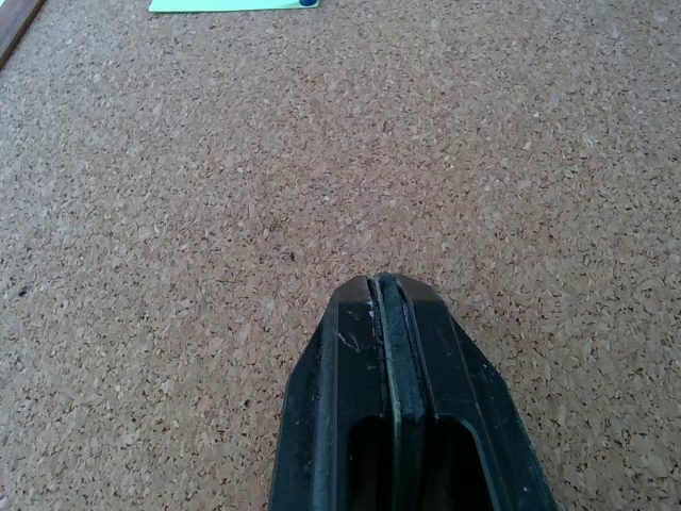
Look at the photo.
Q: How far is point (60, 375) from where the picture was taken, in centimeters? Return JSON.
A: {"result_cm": 11.0}
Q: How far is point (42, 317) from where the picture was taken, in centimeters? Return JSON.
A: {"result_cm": 11.8}
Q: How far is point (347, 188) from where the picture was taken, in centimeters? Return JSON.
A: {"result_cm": 12.4}
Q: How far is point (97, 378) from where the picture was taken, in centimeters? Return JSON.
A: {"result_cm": 10.8}
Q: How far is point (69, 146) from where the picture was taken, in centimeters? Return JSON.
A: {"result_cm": 14.5}
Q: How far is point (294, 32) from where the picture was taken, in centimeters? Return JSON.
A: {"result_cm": 15.6}
